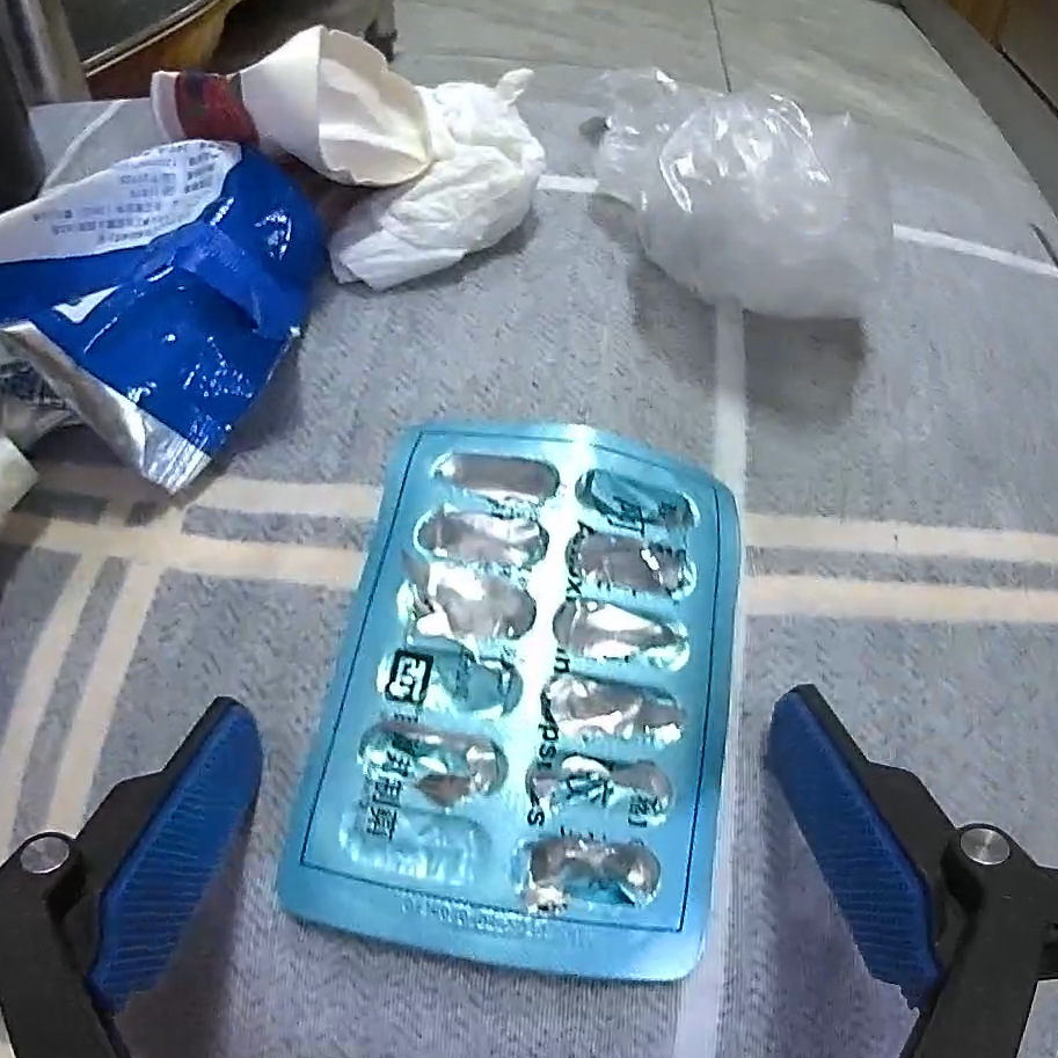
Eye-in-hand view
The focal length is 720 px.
width of the blister pack in scene	68 mm
depth reading for the blister pack	112 mm
